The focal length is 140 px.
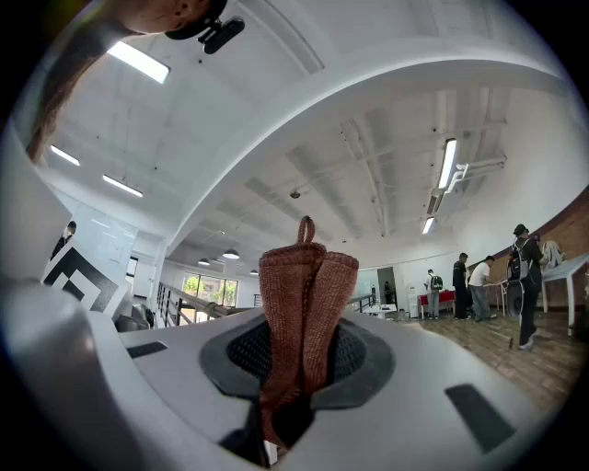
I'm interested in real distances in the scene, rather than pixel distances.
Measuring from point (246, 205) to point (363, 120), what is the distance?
159.43 inches

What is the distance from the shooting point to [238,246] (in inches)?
300.31

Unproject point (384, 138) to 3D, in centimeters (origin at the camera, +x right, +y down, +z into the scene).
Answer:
(160.0, -185.7, 200.8)

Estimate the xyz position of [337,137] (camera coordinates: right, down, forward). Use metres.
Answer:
(0.751, -1.927, 2.265)

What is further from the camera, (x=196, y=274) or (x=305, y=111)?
(x=196, y=274)

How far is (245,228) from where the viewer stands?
5.871m

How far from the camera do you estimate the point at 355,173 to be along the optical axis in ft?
9.780

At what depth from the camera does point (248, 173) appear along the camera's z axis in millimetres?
1365

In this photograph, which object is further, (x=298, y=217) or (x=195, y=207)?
(x=298, y=217)

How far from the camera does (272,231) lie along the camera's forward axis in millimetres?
6294

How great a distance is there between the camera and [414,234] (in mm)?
5180

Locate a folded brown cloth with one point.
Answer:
(303, 313)

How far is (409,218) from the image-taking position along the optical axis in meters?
4.452

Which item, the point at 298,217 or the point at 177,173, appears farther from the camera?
the point at 298,217

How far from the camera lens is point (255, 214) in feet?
16.463

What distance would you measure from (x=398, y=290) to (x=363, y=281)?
1.761m

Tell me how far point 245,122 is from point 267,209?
2.839 m

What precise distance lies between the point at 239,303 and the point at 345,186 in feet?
31.542
